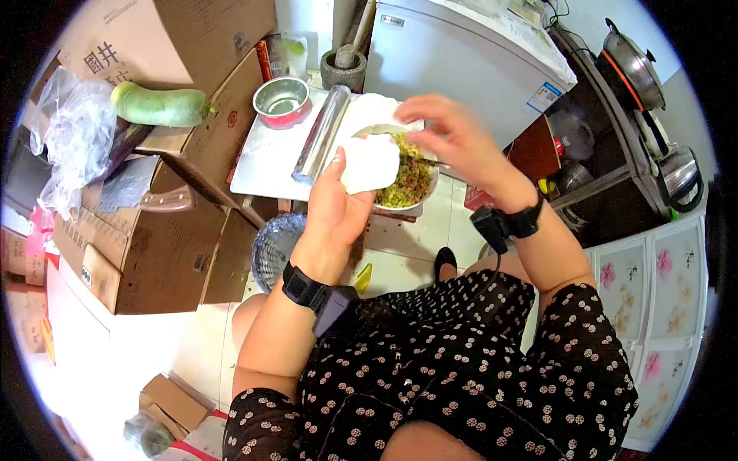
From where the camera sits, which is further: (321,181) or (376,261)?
(376,261)

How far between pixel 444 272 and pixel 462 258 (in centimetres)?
11.1

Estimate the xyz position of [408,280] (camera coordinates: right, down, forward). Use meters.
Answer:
(0.173, 0.175, 0.868)

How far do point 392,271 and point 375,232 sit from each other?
16.4cm

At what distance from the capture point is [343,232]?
0.278m

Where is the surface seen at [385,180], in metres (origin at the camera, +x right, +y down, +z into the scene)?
(0.032, -0.070, 0.309)

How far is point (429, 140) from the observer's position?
0.786ft

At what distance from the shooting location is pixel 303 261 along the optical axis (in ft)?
0.879

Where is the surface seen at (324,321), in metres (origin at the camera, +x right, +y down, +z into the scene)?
(-0.042, 0.100, 0.255)

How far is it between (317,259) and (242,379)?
19.1 cm

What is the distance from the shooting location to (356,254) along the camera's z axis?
88.7 centimetres

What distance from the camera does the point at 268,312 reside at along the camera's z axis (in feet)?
0.877

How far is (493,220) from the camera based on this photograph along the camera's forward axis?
0.887ft

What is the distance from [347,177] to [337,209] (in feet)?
0.192

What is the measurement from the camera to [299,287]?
10.28 inches

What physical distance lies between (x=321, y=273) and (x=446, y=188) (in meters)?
0.878

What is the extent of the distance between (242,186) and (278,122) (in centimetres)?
15.9

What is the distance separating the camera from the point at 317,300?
0.870 feet

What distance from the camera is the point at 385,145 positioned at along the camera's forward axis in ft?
1.023
